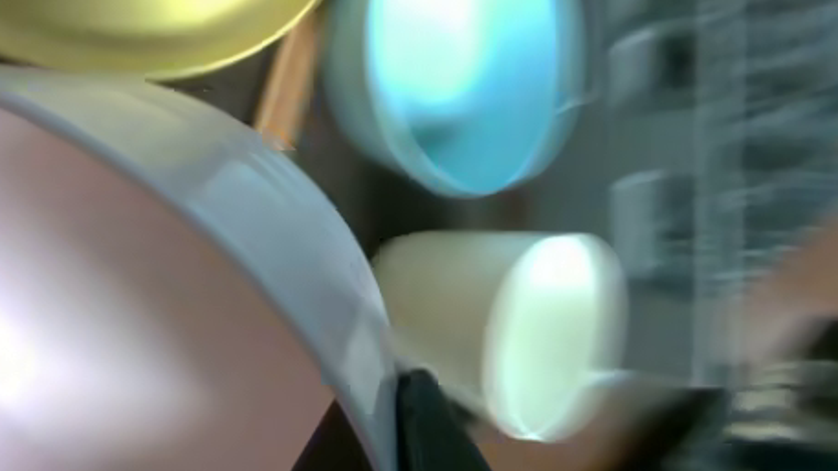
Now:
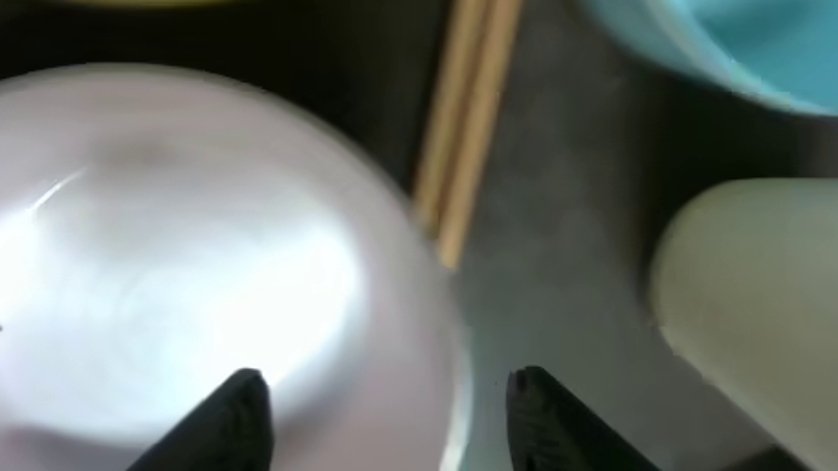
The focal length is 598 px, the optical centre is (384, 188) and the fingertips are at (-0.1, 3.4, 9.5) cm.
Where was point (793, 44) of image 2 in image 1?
[455, 152]
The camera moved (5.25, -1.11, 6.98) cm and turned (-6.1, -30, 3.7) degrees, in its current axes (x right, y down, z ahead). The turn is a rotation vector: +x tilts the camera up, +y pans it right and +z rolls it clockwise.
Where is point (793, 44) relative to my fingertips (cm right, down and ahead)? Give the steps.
In image 1: (455, 152)
Lens distortion: small, but the shift is too small to rely on once the turn is undone
Estimated depth ≈ 14.9 cm
Right of the camera = (x - centre x) * depth / focal length = (793 - 384) * 14.9 / 598 = 10.2 cm
Down from the camera = (y - centre y) * depth / focal length = (44 - 188) * 14.9 / 598 = -3.6 cm
Offset = (right, down, depth) - fingertips = (10.2, -3.6, 14.9) - (-0.1, 3.4, 9.5) = (10.3, -7.0, 5.4) cm
Between the fingers? no
